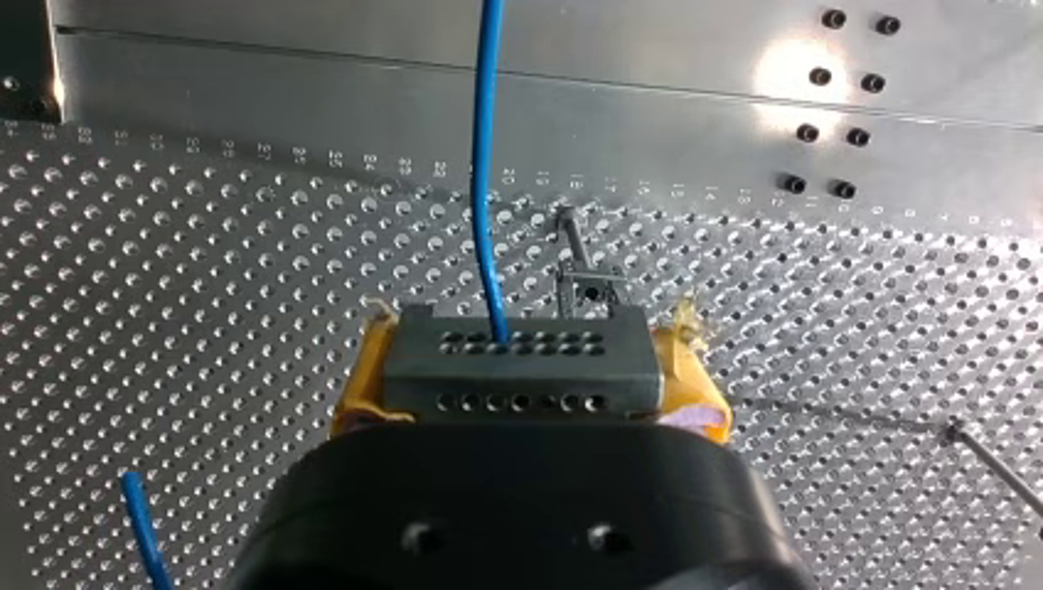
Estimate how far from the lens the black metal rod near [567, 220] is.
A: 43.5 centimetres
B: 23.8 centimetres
A: 43.5 centimetres
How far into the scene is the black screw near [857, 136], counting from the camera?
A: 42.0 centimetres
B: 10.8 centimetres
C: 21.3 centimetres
A: 42.0 centimetres
